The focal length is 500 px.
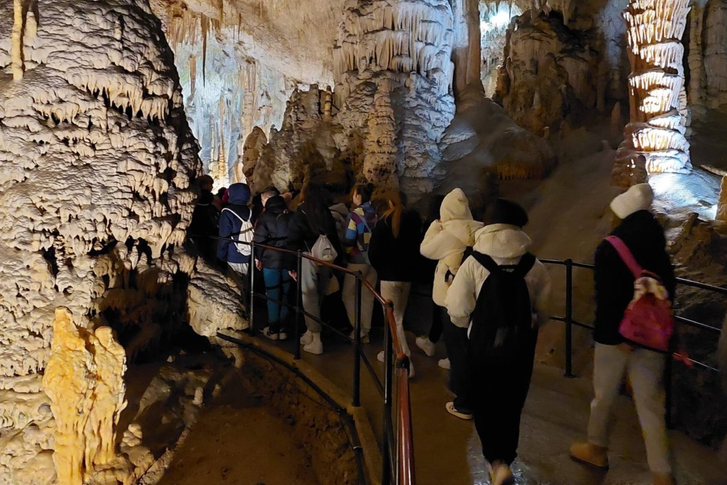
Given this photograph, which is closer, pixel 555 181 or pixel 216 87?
pixel 555 181

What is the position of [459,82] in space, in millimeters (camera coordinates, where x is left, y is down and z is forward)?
(-2423, -4024, 12539)

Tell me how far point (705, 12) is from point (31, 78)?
1559cm

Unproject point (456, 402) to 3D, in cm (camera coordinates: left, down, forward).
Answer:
(-65, 111, 345)

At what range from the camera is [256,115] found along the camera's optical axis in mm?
18078

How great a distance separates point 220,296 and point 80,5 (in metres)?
3.14

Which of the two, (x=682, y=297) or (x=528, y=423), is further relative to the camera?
(x=682, y=297)

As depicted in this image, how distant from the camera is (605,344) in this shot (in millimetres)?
2641

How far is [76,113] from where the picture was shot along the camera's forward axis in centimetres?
461

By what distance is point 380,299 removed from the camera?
9.21 ft

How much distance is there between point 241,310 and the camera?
5539 millimetres

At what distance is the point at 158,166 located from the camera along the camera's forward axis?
505 centimetres

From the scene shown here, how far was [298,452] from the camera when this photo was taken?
4.29 metres

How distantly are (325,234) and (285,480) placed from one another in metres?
2.20

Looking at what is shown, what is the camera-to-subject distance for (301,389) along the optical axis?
4551mm

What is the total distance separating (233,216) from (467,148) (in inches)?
265

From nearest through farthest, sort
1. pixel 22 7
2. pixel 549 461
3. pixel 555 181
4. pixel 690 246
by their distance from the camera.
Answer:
pixel 549 461
pixel 22 7
pixel 690 246
pixel 555 181

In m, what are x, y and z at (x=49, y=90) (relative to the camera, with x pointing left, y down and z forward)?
(2.83, -1.37, 4.47)

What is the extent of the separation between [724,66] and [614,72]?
8.53ft

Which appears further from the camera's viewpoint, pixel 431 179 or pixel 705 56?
pixel 705 56

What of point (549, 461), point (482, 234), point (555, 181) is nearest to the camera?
point (482, 234)

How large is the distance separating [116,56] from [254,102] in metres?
13.4

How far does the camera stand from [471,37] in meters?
12.5
